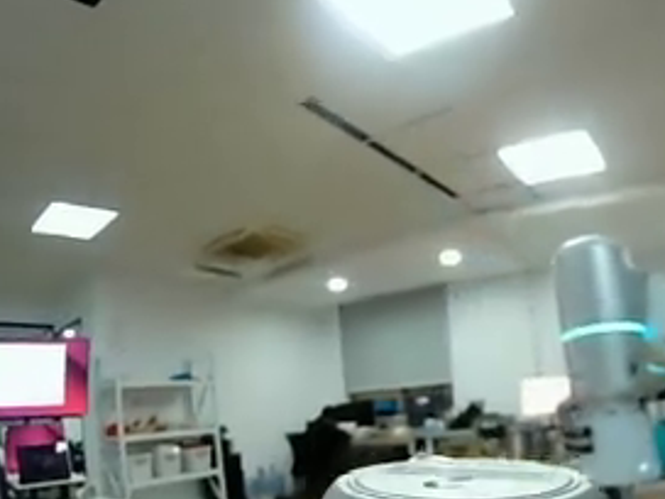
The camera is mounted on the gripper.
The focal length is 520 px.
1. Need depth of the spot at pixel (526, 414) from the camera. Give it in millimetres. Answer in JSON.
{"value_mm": 4526}
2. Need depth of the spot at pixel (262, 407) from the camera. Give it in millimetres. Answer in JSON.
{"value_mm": 5629}
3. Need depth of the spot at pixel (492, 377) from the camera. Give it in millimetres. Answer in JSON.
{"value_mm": 5047}
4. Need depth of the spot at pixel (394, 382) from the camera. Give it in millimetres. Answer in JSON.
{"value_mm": 5738}
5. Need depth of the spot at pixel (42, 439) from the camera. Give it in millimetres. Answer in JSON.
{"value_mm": 2066}
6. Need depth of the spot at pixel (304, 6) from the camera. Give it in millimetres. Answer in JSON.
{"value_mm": 2068}
